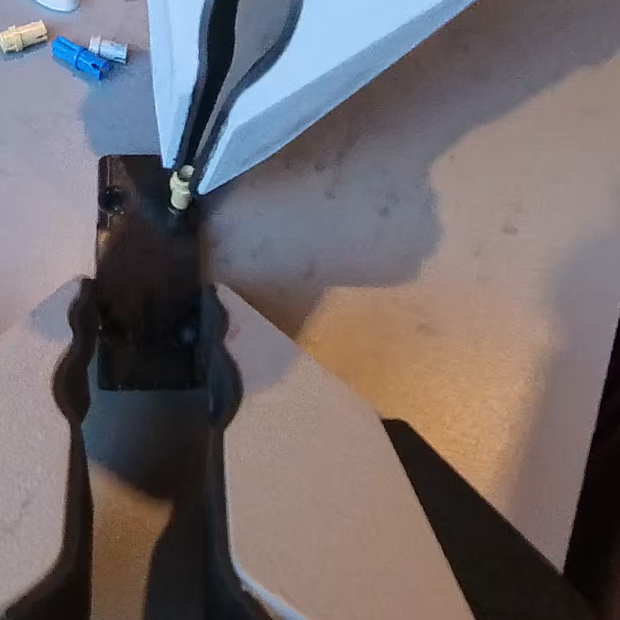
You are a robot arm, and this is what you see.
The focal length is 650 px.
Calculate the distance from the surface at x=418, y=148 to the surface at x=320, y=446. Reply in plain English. Between the surface at x=418, y=148 and the surface at x=320, y=446, the distance is 0.113 m.
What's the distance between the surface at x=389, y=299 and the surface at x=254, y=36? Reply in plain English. A string stretched from the surface at x=389, y=299 to the surface at x=254, y=36 would measure 0.080 m.
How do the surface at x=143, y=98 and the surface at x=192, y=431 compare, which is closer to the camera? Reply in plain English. Out of the surface at x=143, y=98 and the surface at x=192, y=431, closest to the camera is the surface at x=192, y=431.
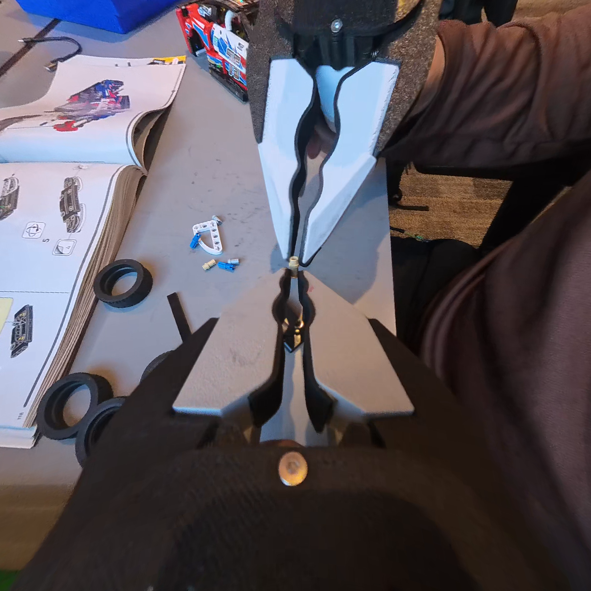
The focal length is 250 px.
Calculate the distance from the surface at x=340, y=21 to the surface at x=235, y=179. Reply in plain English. Between the surface at x=340, y=21 and the surface at x=235, y=179, the distance is 0.181 m.
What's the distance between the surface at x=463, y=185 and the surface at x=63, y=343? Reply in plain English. A string stretched from the surface at x=463, y=185 to the surface at x=63, y=343 would measure 1.471 m.
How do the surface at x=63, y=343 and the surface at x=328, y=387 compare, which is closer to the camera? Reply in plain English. Out of the surface at x=63, y=343 and the surface at x=328, y=387, closest to the camera is the surface at x=328, y=387.
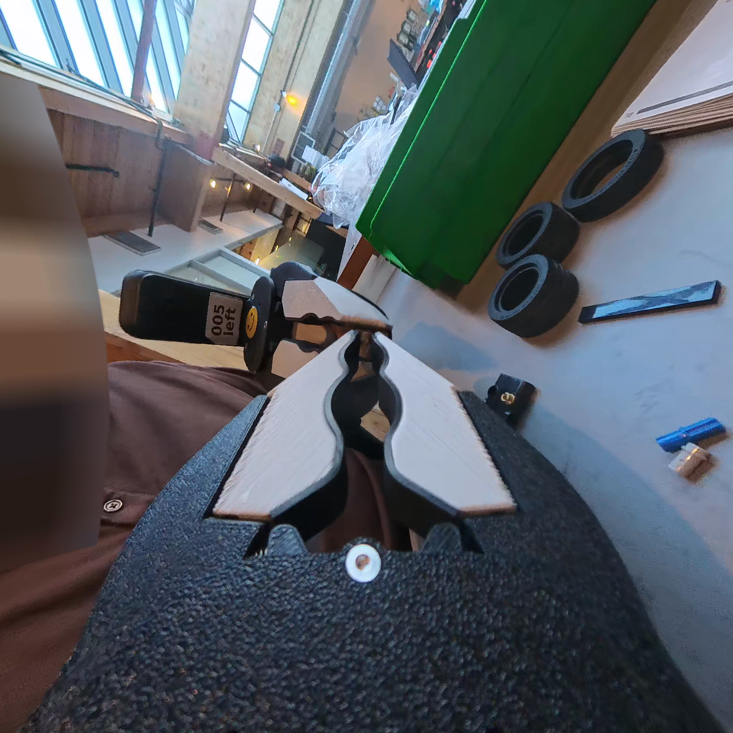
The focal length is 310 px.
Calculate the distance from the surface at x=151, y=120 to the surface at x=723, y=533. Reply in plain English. Between the surface at x=151, y=120 and the surface at x=723, y=533, the distance is 5.117 m.
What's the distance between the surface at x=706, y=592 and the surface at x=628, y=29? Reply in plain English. A string stretched from the surface at x=706, y=592 to the surface at x=628, y=29 would measure 0.330 m.
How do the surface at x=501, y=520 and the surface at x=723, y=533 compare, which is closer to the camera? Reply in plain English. Out of the surface at x=501, y=520 and the surface at x=723, y=533, closest to the camera is the surface at x=501, y=520.
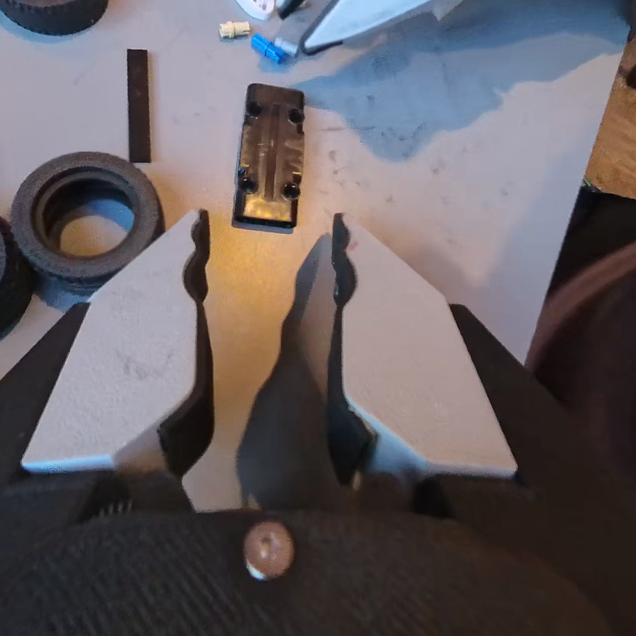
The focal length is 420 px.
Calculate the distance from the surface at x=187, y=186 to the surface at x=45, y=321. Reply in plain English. Between the surface at x=187, y=186 and the surface at x=45, y=321, the distance is 0.067 m.
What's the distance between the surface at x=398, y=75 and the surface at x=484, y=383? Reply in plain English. A string stretched from the surface at x=398, y=75 to the surface at x=484, y=383 would measure 0.155 m.
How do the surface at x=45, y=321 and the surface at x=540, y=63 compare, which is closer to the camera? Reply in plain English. Out of the surface at x=45, y=321 and the surface at x=540, y=63, closest to the camera is the surface at x=45, y=321.
